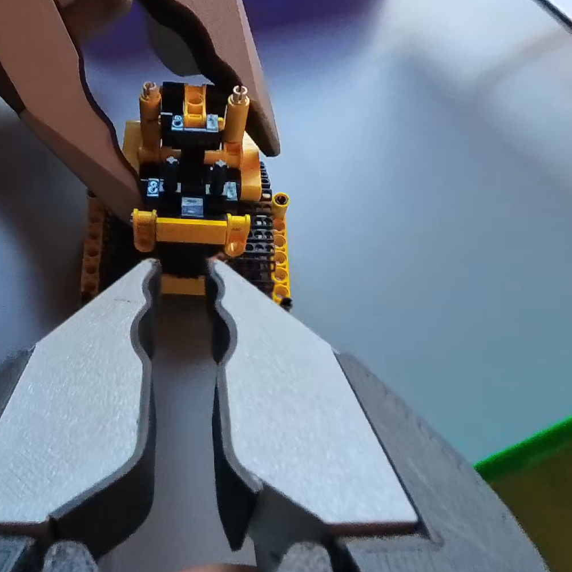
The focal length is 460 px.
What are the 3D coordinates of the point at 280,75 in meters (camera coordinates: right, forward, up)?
(-0.010, 0.295, 0.129)

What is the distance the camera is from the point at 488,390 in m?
0.209

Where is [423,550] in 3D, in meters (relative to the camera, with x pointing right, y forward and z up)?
(0.017, 0.065, -0.035)

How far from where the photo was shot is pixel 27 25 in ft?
0.442

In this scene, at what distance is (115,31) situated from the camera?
0.283 meters

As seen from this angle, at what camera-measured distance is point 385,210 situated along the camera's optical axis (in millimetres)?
253

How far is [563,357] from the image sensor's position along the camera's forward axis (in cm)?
22.9

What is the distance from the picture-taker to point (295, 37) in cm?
32.0

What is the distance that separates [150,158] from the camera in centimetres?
16.8

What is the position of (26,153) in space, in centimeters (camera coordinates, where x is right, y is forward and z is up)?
(-13.4, 21.3, 6.8)

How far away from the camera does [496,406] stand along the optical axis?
20.6 cm

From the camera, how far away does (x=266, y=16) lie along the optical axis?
1.073ft
